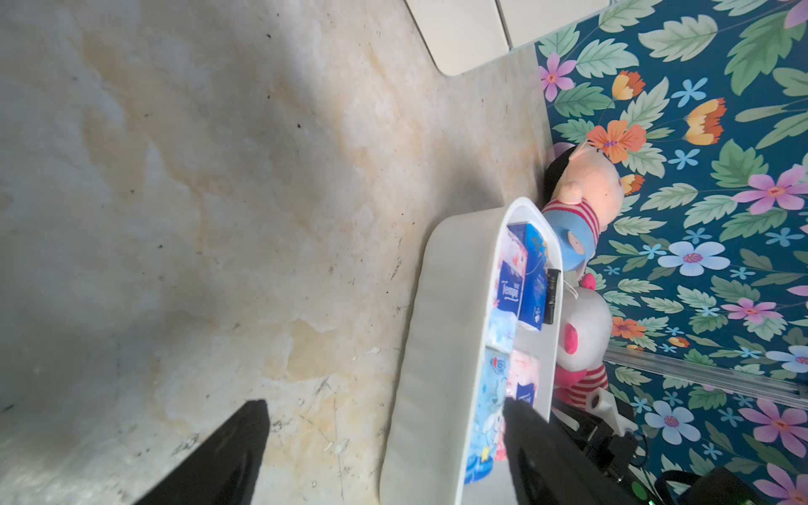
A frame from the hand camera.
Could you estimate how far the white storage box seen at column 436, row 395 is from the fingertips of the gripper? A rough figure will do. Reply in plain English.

I estimate 8 cm.

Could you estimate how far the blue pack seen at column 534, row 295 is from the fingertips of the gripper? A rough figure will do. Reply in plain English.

I estimate 17 cm.

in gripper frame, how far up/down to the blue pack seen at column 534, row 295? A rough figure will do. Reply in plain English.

The up/down offset of the blue pack seen at column 534, row 295 from the tool axis, in the gripper's own frame, is 4 cm down.

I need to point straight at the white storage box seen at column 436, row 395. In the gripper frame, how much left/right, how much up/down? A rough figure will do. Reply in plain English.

Move 3 cm to the right and 6 cm down.

